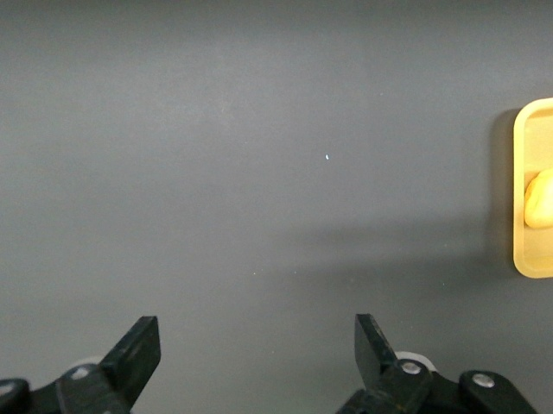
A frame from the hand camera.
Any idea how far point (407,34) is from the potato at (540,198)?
Point (407,34) and the potato at (540,198) sit about 30.3 centimeters from each other.

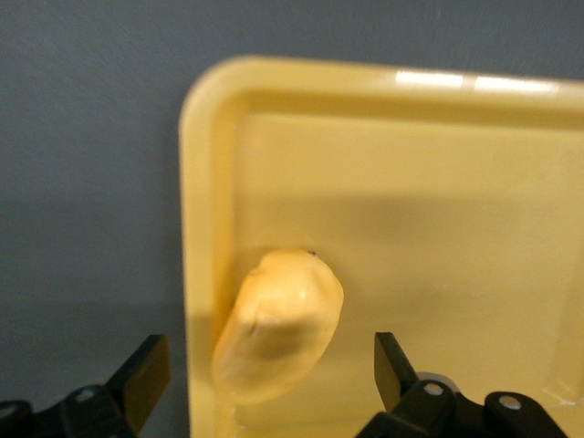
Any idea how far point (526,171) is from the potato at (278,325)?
Point (526,171) and the potato at (278,325) sit about 18.5 centimeters from each other.

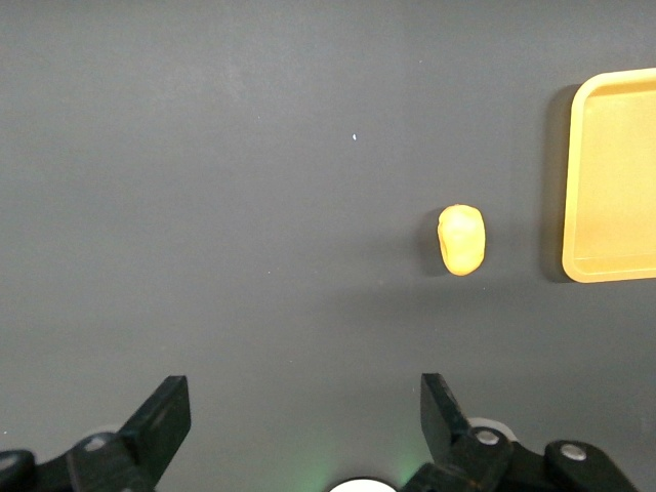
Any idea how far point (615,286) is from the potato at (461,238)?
Point (615,286) and the potato at (461,238) sit about 25.8 centimeters from each other.

